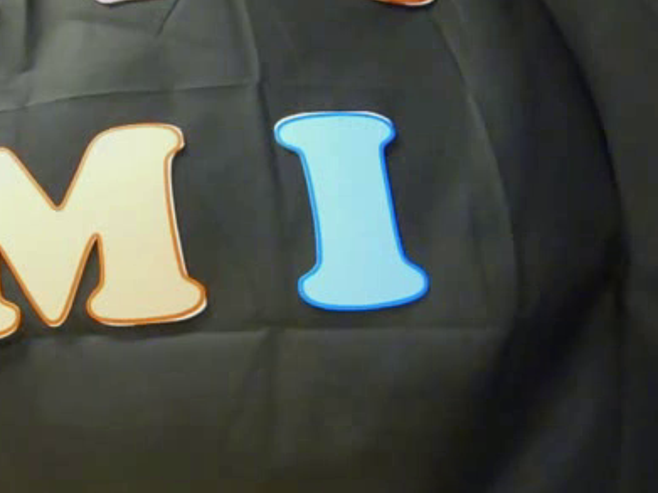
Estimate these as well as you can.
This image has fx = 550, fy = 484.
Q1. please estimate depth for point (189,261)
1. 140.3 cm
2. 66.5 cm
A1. 2. 66.5 cm

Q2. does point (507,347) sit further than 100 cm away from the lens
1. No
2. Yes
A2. 1. No

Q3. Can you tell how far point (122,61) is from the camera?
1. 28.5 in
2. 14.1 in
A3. 1. 28.5 in

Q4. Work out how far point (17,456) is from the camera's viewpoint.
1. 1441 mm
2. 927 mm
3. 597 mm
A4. 3. 597 mm

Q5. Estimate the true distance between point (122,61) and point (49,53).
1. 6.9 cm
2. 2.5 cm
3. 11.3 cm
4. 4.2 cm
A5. 3. 11.3 cm

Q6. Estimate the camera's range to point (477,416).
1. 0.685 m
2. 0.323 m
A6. 1. 0.685 m

